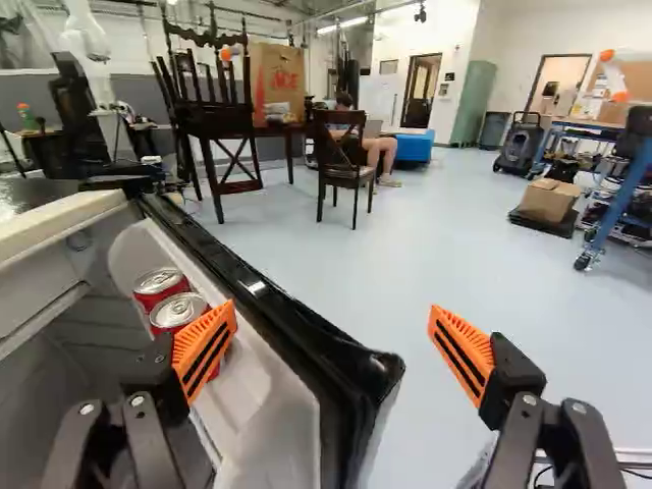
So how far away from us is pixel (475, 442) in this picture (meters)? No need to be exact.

0.8 meters

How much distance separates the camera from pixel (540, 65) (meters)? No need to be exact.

5.5 meters

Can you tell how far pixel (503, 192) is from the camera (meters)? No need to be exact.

3.3 meters

